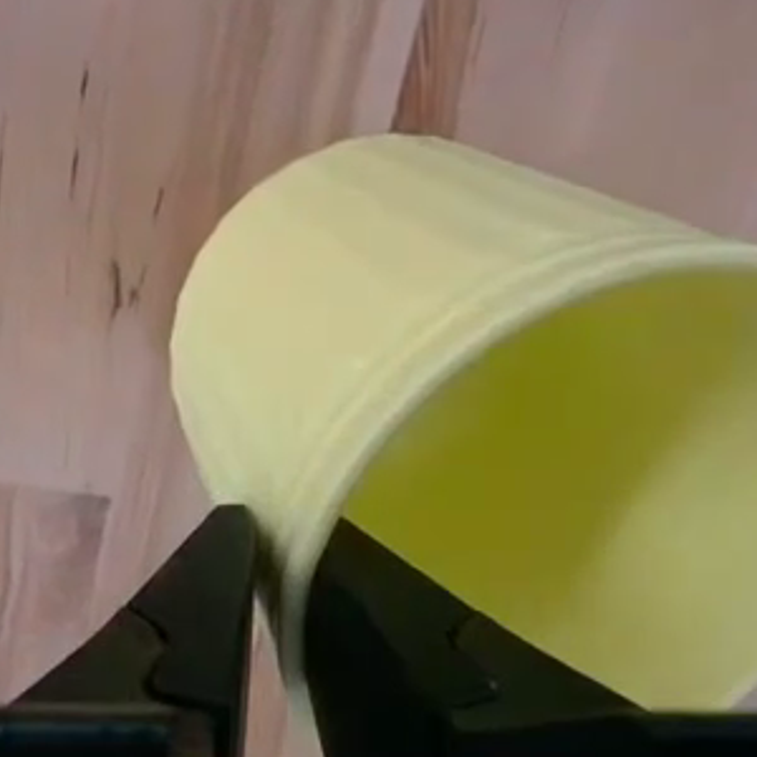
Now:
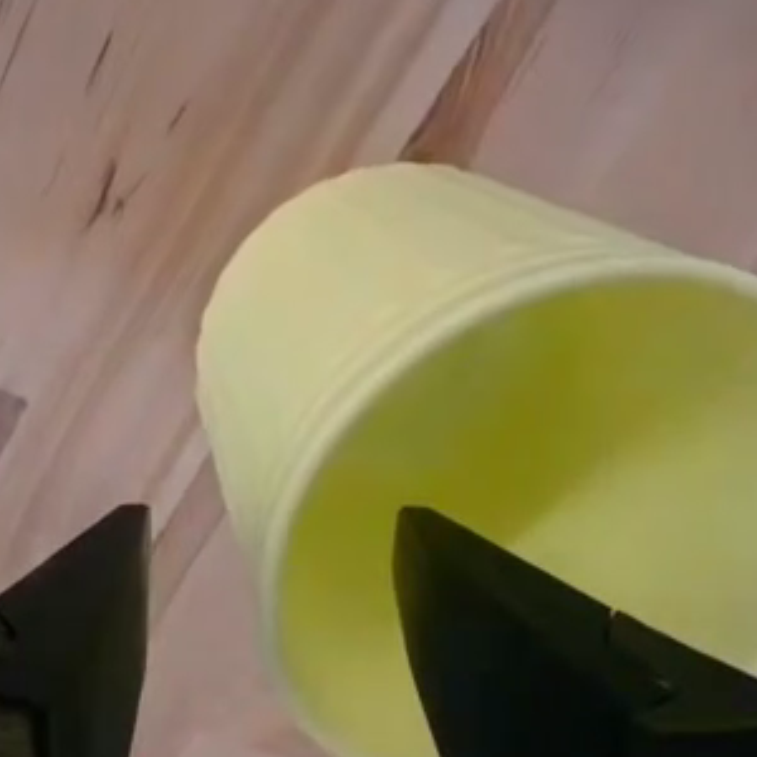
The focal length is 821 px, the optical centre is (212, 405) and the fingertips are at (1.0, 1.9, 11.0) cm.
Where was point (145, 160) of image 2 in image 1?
[141, 249]
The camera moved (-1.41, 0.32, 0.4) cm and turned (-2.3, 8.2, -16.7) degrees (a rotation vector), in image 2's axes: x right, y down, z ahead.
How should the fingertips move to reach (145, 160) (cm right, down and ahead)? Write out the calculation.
In image 1: (141, 249)
Lens distortion: small
Without the rotation = (141, 249) rotated by (2.3, -8.2, 16.7) degrees = (75, 180)
Parallax in x = 75 - 145 = -70 px
Pixels from centre = 75 - 212 = -137 px
Depth = (focal length * move right - pixels from centre * move ahead) / parallax = (821 * (-1.41) - (-137) * 0.4) / (-70) = (-1157.61 - (-54.8)) / (-70) = -1102.81 / (-70) = 15.8 cm
Right of the camera = (x - centre x) * depth / focal length = (145 - 212) * 15.8 / 821 = -1.3 cm
Down from the camera = (y - centre y) * depth / focal length = (160 - 405) * 15.8 / 821 = -4.7 cm
Offset = (right, down, depth) - fingertips = (-1.3, -4.7, 15.8) - (1.0, 1.9, 11.0) = (-2.3, -6.6, 4.8) cm
Between the fingers? no
